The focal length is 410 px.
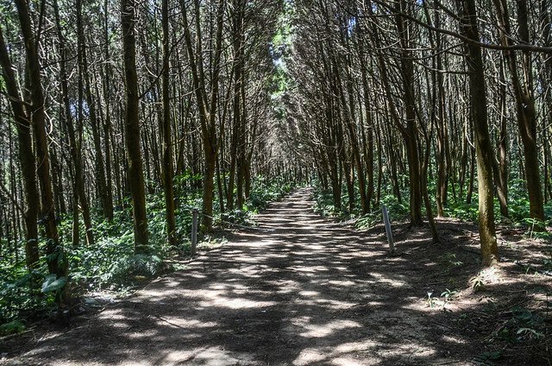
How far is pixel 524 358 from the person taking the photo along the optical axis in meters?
3.55

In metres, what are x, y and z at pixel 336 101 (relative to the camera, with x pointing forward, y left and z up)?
(17.53, -2.63, 3.53)

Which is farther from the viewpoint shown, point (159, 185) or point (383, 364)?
point (159, 185)

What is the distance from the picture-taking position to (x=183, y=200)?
18.0 meters

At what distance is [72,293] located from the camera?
5.91m

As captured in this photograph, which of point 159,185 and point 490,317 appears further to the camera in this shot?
point 159,185

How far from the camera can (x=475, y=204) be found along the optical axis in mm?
12555

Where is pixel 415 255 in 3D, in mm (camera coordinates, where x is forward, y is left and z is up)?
(8625, -2966, -1533)

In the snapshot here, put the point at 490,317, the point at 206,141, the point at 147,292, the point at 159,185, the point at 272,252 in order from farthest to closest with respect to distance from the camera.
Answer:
the point at 159,185
the point at 206,141
the point at 272,252
the point at 147,292
the point at 490,317

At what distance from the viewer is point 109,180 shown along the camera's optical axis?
54.9 ft

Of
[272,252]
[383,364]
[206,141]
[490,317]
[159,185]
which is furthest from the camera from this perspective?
[159,185]

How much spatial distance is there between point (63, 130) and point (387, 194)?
1642cm

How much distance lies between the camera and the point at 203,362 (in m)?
3.98

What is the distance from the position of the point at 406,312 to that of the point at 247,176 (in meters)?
19.7

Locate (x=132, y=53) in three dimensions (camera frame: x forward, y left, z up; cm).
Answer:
(865, 307, 275)

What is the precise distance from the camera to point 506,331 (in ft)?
13.3

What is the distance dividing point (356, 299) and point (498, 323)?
6.46 ft

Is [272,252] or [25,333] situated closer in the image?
[25,333]

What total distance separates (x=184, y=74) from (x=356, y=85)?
8.33 m

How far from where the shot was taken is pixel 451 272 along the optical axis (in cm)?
667

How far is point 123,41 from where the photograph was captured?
873 cm

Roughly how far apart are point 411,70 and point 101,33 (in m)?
11.8

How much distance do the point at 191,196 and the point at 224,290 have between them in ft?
47.9
